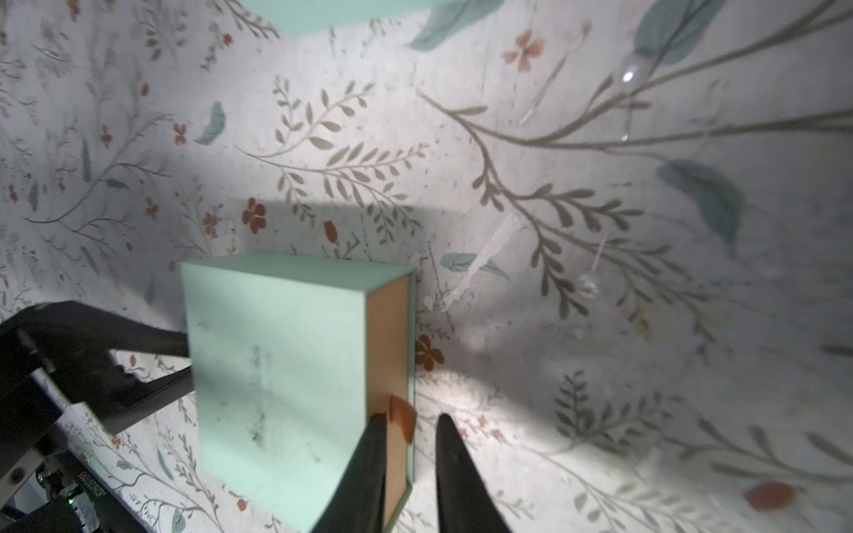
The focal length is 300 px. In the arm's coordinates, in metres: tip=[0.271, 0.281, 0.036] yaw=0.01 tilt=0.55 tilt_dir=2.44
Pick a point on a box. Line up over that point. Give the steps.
Box: pixel (280, 373)
Going straight down, the gripper lands at: (444, 390)
Gap right in the image ~ -0.047 m
Gap up in the image ~ 0.013 m
Image right, in the arm's axes = (cos(yaw), sin(yaw)) = (cos(0.01), sin(0.01)) = (1.000, 0.010)
Image up, in the arm's axes = (-sin(yaw), cos(yaw)) = (-0.010, 1.000)
Move = gap right * image right + gap up * image up = -0.047 * (1.000, 0.010) + 0.013 * (-0.010, 1.000) = (-0.047, 0.013) m
Goal = tip + move = (0.271, 0.281) + (-0.047, 0.013) = (0.224, 0.294) m
Distance to move = sqrt((-0.047)**2 + 0.013**2) = 0.049 m
Lined up before moving (within 0.02 m)? 0.049 >= 0.02, so no
